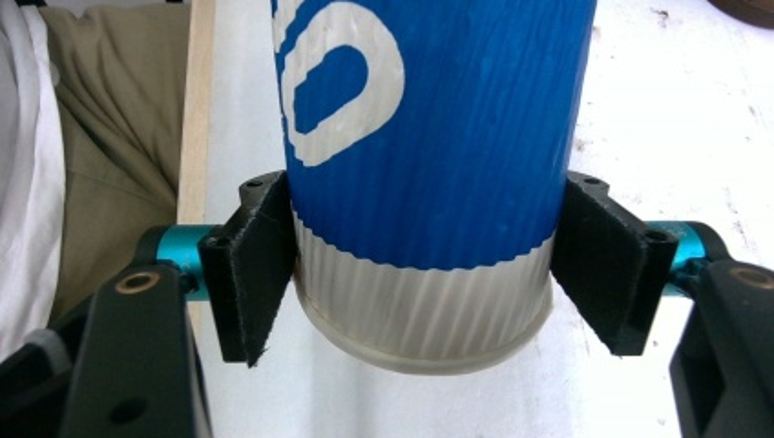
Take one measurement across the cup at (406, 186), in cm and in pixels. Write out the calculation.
Real size ≈ 5.8 cm
Edges: (291, 186), (563, 186)
Size in the image = 563 - 291 = 272 px
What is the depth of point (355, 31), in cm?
6.4
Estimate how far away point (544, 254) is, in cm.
8.8
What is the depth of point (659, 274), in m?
0.071
